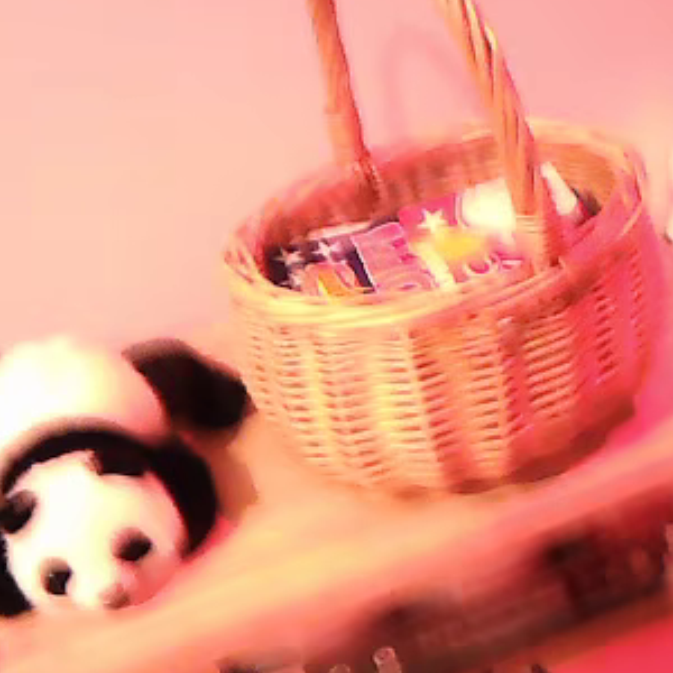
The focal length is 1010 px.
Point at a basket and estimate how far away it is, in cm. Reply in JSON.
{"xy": [440, 389], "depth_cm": 44.0}
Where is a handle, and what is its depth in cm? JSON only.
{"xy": [539, 225], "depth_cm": 41.9}
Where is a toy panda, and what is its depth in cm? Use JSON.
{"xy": [99, 501], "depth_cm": 45.0}
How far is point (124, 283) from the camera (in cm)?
72.8
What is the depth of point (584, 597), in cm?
60.1
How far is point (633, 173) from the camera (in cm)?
48.4
